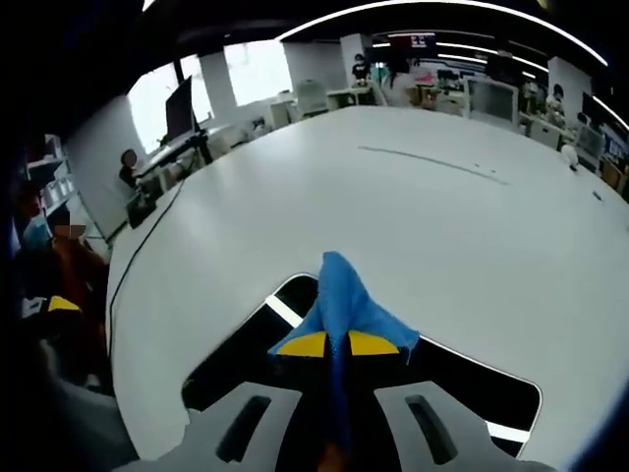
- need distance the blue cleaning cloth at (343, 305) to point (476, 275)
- ~11.8 centimetres.
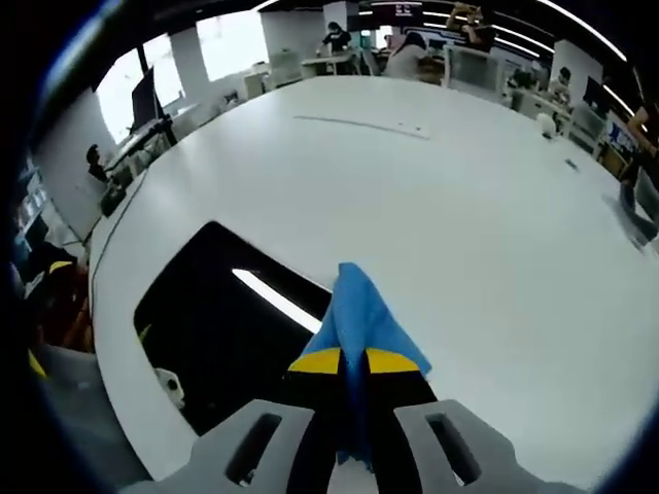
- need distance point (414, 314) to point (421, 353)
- ~3.3 centimetres.
